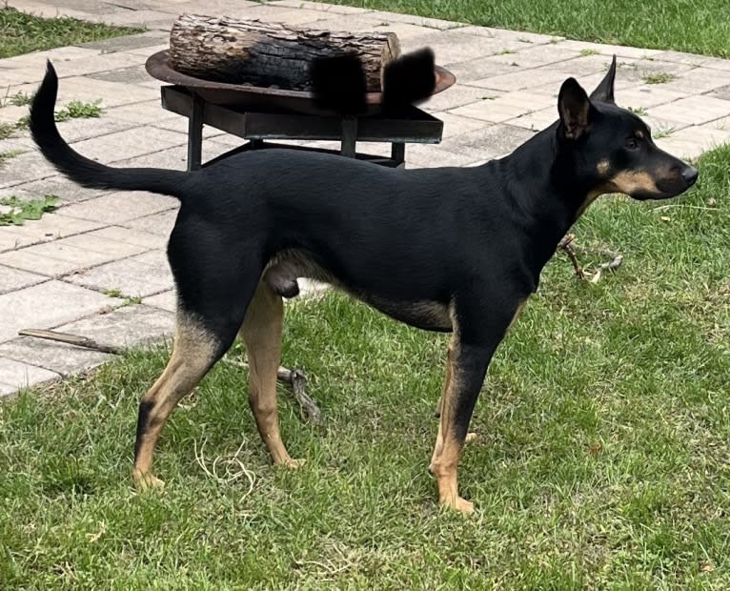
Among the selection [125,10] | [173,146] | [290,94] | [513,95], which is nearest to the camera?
[290,94]

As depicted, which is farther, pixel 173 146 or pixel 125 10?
pixel 125 10

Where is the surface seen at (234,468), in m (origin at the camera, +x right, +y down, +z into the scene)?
(-0.45, 0.59, 4.26)

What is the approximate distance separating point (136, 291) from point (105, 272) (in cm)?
28

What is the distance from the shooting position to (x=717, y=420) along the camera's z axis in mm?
4711

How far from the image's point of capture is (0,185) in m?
7.05

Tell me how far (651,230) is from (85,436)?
345 centimetres

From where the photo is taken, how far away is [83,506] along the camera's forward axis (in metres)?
3.87

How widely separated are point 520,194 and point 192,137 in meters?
3.25

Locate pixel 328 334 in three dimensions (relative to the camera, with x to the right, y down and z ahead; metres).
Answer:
(-0.16, 0.16, 5.27)

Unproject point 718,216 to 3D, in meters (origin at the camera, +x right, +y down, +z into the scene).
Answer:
(1.91, -0.43, 6.72)

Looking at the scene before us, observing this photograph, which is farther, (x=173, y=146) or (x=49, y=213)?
(x=173, y=146)

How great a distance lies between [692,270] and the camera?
6188 mm

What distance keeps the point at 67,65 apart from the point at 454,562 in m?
7.28

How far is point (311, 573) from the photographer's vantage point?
3.67 m

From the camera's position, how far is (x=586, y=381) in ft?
16.4

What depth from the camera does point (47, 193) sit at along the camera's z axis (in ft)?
23.0

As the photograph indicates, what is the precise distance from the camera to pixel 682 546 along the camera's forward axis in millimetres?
3879

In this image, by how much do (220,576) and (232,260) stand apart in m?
0.95

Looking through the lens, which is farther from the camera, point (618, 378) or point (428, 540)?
point (618, 378)

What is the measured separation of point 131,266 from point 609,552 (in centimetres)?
301

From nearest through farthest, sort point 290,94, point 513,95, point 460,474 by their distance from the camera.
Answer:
point 460,474
point 290,94
point 513,95

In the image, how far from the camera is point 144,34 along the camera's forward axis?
1132 cm
